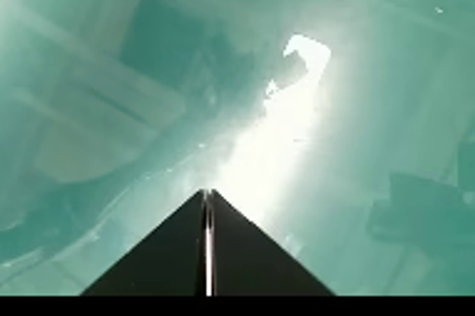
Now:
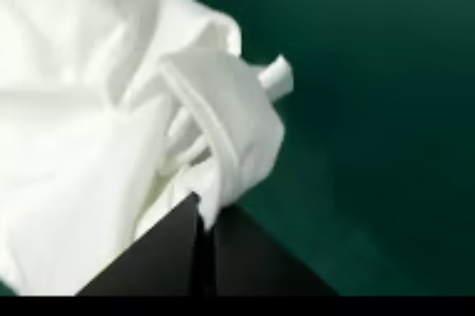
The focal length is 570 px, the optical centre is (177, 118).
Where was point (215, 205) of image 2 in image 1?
moved
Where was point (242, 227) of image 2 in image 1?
on the gripper
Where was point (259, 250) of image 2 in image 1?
on the gripper
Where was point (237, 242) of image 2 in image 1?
on the gripper
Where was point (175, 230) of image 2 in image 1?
on the gripper
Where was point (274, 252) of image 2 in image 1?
on the gripper
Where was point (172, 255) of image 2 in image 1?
on the gripper
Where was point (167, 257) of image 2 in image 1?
on the gripper
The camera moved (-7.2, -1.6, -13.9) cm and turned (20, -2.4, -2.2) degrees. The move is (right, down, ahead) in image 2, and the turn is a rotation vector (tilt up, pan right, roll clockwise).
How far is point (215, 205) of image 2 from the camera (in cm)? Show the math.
Same point in image 1: it moved, so can't triangulate
Depth by eye ≈ 14.7 cm
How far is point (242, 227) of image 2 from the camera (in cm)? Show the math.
Same point in image 1: it moves with the camera, so can't triangulate
Depth by eye ≈ 13.6 cm
